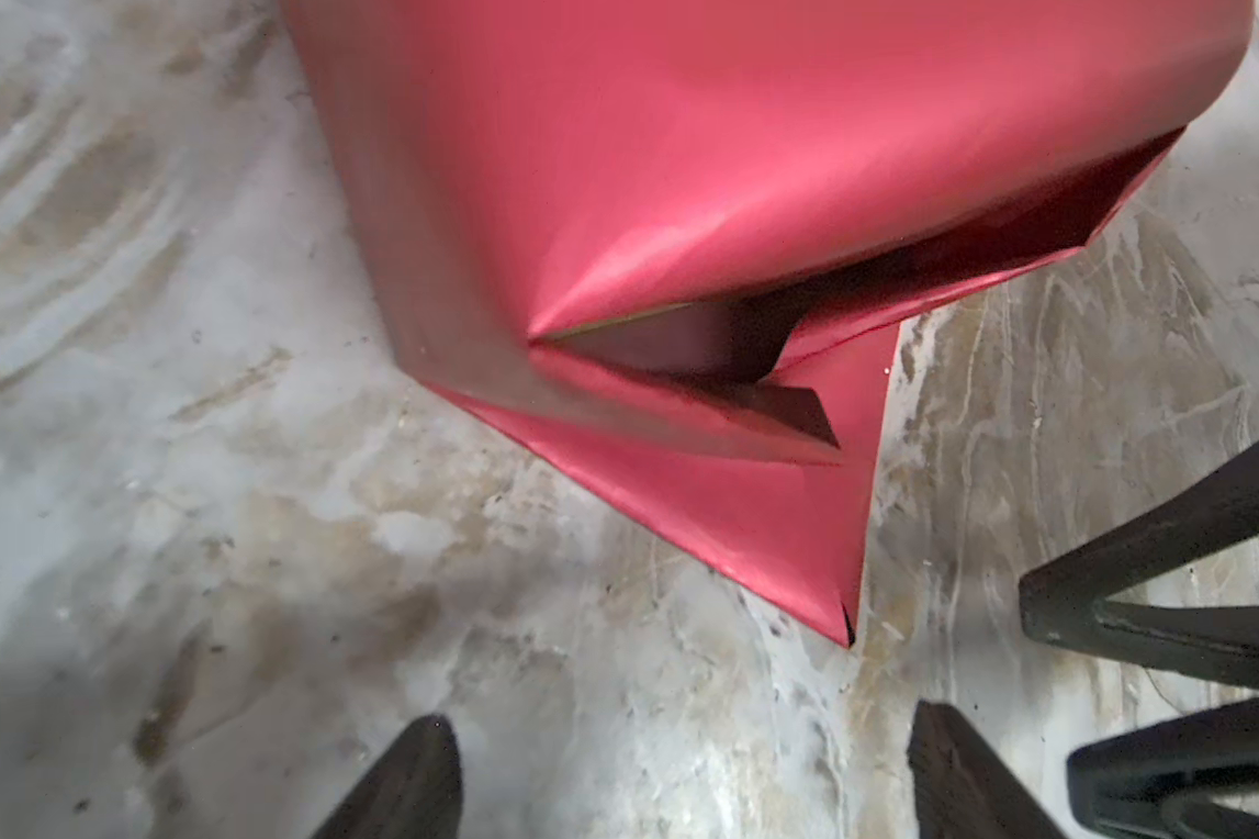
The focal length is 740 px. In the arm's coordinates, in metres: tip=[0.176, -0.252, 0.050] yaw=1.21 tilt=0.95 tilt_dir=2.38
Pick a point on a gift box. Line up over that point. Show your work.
Gift box: at (765, 11)
Going straight down, the gripper lands at: (567, 741)
Offset right in the image ≈ -0.012 m, after correcting for the viewing angle (in raw pixels, the point is right of the landing spot)
Offset up in the image ≈ 0.076 m
Image right, in the arm's axes = (cos(yaw), sin(yaw)) = (cos(1.21), sin(1.21)) = (0.353, 0.936)
Image up, in the arm's axes = (-sin(yaw), cos(yaw)) = (-0.936, 0.353)
Move = offset right × image right + offset up × image up = -0.012 × (0.353, 0.936) + 0.076 × (-0.936, 0.353) = (-0.075, 0.016) m
Goal = tip + move = (0.176, -0.252) + (-0.075, 0.016) = (0.101, -0.236) m
Distance to move = √((-0.075)² + 0.016²) = 0.077 m
Lined up before moving (within 0.02 m)? 0.077 ≥ 0.02, so no
